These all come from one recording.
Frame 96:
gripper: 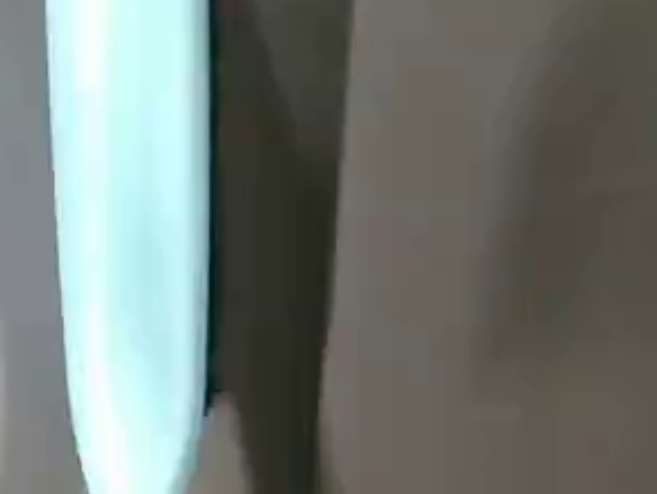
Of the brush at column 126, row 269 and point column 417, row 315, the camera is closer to the brush at column 126, row 269.
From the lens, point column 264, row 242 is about 0.28 metres away.
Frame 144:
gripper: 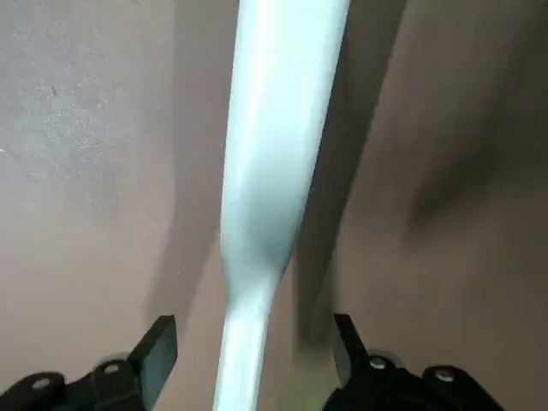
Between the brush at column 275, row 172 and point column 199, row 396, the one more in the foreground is the brush at column 275, row 172.
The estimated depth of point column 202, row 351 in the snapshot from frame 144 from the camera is 0.26 metres.
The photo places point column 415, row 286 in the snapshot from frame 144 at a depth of 0.23 metres.
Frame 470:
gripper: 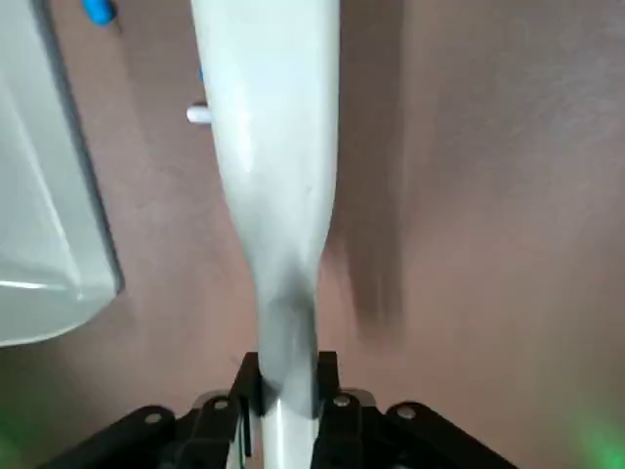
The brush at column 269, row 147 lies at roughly 0.11 metres from the camera.
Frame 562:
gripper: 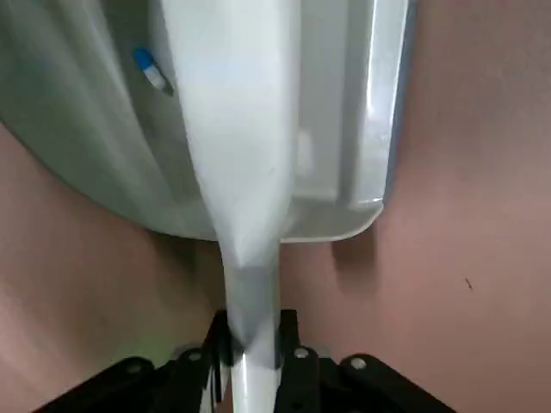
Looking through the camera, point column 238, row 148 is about 0.10 metres away.
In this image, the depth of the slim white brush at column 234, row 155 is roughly 0.10 metres.
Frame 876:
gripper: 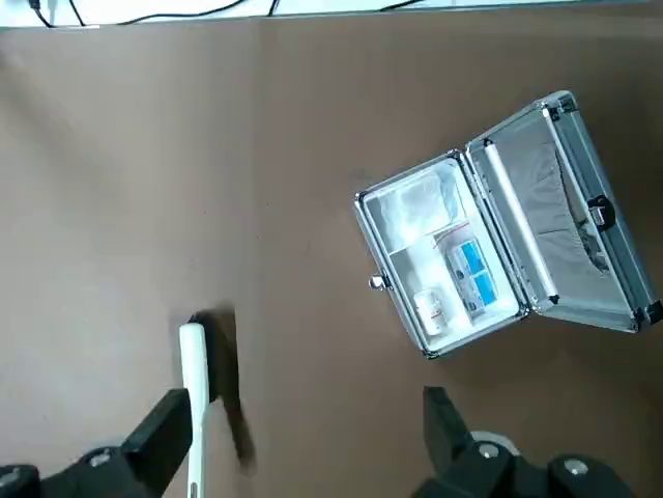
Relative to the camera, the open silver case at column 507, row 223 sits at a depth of 0.54 metres.
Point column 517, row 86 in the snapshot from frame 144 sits 0.18 metres from the camera.
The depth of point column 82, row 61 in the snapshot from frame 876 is 0.65 metres.
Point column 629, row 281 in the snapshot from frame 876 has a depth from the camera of 0.39 metres.
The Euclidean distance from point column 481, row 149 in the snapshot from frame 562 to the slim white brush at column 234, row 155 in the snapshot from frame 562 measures 0.14 metres.
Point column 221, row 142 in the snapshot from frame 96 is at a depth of 0.27 metres.
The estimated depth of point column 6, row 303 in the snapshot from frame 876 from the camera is 0.66 metres.
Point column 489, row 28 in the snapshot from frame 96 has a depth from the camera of 0.27 metres.
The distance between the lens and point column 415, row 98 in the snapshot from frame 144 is 0.18 metres.
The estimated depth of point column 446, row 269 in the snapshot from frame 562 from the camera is 0.21 metres.
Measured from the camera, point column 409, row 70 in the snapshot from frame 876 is 0.65 metres away.
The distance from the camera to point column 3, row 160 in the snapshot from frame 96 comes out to 0.27 metres.
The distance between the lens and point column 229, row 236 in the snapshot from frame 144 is 0.15 metres.
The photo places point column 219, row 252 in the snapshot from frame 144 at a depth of 0.22 metres.
